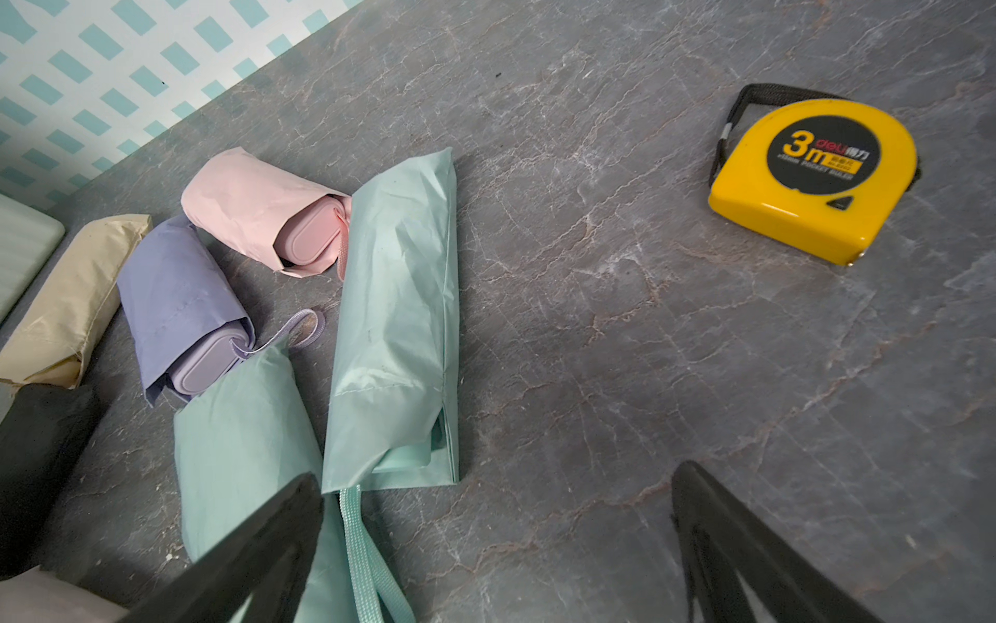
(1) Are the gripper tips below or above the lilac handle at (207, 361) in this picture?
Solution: Below.
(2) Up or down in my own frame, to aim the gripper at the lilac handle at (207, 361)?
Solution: Down.
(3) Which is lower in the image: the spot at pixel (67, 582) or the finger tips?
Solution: The spot at pixel (67, 582).
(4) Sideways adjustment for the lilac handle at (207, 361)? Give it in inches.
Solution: Left: 7.8 in.
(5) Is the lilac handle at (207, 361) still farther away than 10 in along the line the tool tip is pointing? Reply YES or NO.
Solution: NO.
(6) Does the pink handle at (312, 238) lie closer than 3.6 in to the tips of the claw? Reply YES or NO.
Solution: NO.
